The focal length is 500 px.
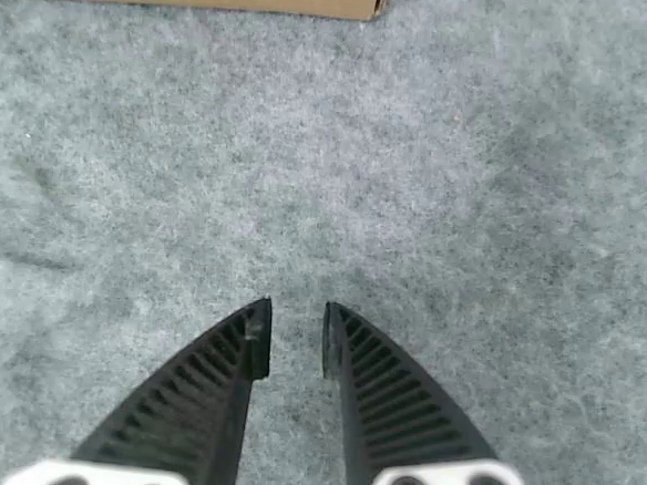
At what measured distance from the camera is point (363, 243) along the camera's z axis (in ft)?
0.50

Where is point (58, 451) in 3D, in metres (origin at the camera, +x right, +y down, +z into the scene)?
(-0.074, 0.058, 0.140)

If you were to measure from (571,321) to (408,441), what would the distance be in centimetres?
8.6

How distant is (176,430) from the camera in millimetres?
84

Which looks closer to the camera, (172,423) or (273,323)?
(172,423)

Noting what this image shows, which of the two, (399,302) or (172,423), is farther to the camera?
(399,302)

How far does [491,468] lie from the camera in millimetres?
78

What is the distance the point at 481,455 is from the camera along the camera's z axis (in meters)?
0.09

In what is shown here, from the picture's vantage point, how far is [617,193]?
0.16m

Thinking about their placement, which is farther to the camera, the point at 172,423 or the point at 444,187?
the point at 444,187

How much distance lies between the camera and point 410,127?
15.9cm

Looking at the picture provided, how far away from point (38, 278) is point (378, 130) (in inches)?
4.41

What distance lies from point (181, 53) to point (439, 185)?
93 mm

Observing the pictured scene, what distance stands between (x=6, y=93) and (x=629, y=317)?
0.20m

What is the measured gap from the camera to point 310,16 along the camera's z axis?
0.542 feet

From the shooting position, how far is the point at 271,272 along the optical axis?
0.493 feet

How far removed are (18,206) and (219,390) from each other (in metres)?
0.10

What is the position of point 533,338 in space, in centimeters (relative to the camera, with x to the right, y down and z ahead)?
(6.2, 2.8, 14.9)

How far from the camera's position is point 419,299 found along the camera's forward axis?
5.90 inches

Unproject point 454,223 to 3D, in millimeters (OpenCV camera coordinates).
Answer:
(41, -6, 154)

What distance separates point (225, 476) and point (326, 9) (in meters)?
0.14
